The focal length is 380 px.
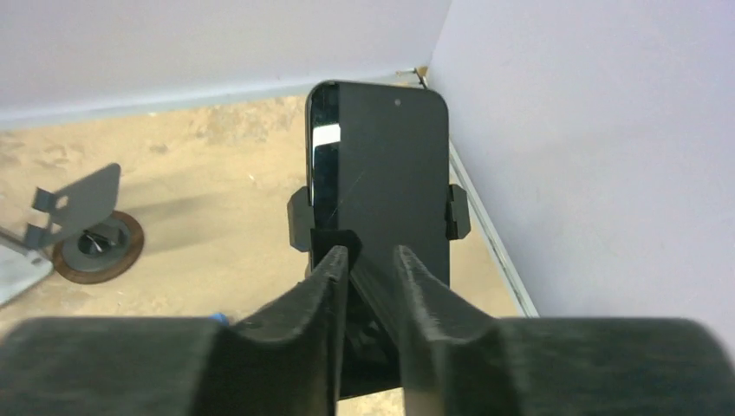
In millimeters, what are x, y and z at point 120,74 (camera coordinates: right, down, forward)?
(-352, -194, 517)

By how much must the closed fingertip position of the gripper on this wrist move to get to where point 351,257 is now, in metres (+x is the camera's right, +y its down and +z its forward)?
(-0.009, 0.005, 0.027)

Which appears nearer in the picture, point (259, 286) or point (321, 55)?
point (259, 286)

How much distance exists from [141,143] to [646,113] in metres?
0.597

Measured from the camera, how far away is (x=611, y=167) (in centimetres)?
37.6

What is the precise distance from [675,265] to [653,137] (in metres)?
0.116

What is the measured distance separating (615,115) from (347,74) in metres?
0.430

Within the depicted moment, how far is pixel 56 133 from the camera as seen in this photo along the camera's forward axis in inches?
20.04

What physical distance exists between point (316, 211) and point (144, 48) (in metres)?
0.476

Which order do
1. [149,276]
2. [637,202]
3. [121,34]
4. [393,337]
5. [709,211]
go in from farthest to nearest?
[121,34]
[149,276]
[637,202]
[709,211]
[393,337]

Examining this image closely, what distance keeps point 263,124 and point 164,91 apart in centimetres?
15.5

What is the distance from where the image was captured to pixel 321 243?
0.178m

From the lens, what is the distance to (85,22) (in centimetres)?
44.7

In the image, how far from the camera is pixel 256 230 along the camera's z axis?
48.1 cm

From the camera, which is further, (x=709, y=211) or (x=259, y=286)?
(x=259, y=286)

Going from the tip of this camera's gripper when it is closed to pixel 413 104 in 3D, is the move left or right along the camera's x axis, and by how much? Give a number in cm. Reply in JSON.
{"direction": "right", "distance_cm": 2.0}

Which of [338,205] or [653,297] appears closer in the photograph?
[338,205]

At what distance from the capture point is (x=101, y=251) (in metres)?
0.431

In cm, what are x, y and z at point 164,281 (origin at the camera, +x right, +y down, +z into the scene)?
(-24.4, 7.8, 43.4)

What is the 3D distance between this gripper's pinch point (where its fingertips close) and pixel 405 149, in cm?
5.9

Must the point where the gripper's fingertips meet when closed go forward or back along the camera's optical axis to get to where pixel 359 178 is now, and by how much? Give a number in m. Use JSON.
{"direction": "forward", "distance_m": 0.031}

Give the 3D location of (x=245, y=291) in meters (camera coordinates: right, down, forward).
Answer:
(-0.151, 0.091, 0.441)

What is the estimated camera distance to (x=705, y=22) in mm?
278

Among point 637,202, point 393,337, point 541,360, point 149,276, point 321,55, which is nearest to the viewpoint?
point 541,360

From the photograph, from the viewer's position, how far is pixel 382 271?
0.174m

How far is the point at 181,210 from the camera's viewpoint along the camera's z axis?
48.0cm

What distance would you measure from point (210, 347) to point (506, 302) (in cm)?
49.6
